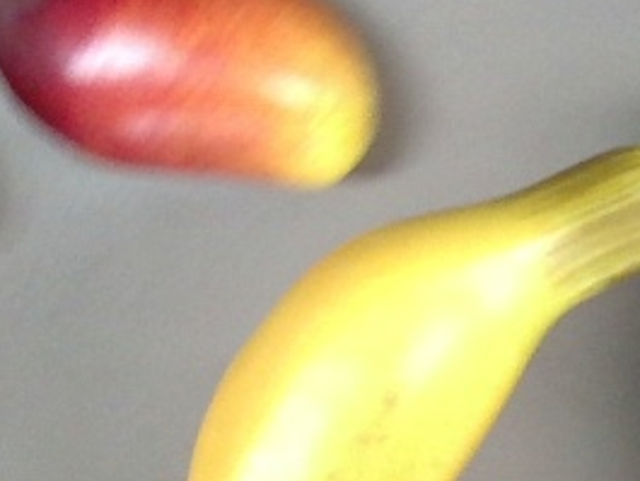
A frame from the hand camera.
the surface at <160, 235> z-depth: 32.8 cm
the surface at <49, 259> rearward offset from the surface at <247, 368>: 20.0 cm
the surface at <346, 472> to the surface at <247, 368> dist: 2.2 cm
